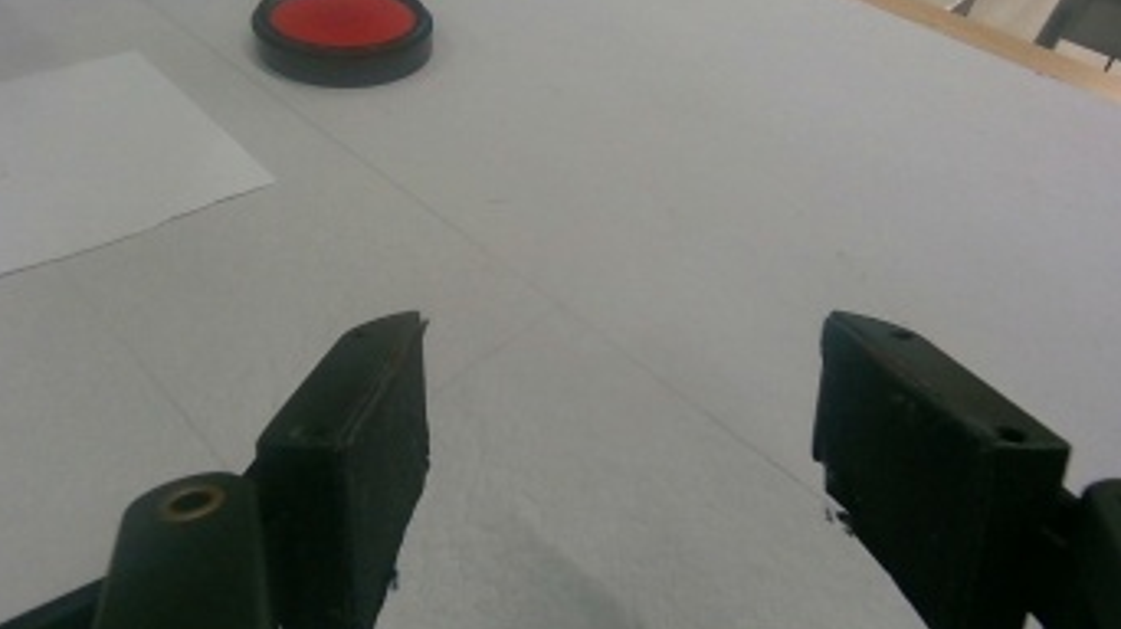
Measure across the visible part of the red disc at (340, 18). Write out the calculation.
Real size ~ 5.5 cm
Edge pixels: (270, 18), (414, 18)
Apparent size = 414 - 270 = 144 px
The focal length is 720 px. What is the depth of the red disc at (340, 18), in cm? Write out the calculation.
Depth = focal length * real size / apparent size = 720 * 5.5 / 144 = 27.5 cm
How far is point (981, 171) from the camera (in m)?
0.274
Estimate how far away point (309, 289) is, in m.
0.193
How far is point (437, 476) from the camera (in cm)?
15.9
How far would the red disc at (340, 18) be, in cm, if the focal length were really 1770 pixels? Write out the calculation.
Depth = focal length * real size / apparent size = 1770 * 5.5 / 144 = 67.6 cm
